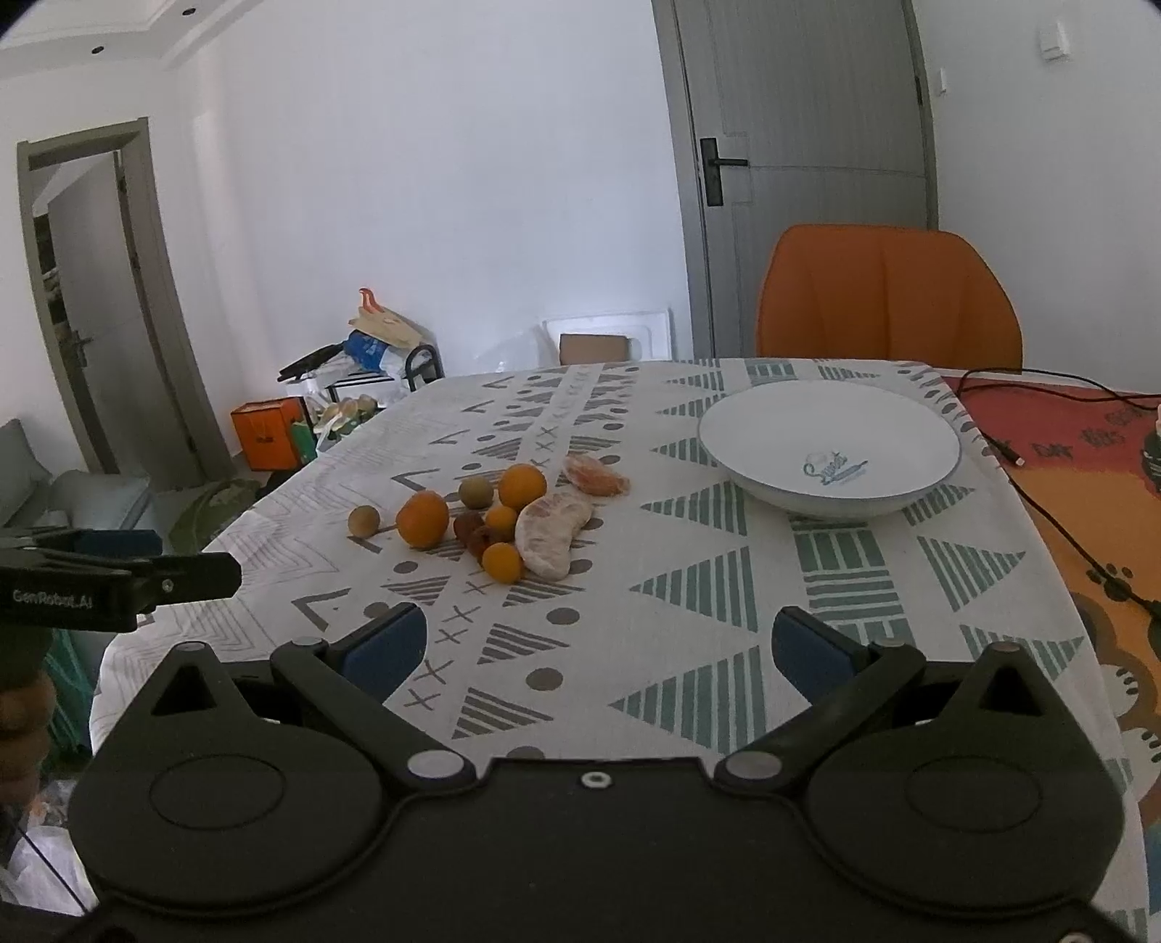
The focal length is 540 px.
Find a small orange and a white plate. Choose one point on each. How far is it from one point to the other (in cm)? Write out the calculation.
Small orange: at (421, 521), depth ≈ 37.4 cm
White plate: at (807, 447), depth ≈ 42.7 cm
Offset in the image plane ≈ 30.6 cm
Depth offset = 42.7 - 37.4 = 5.3 cm
Distance = √(offset in the image plane² + depth offset²) = √(30.6² + 5.3²) = 31.1 cm
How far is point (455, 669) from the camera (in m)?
0.274
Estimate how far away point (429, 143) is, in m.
1.659
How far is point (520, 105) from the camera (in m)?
1.535
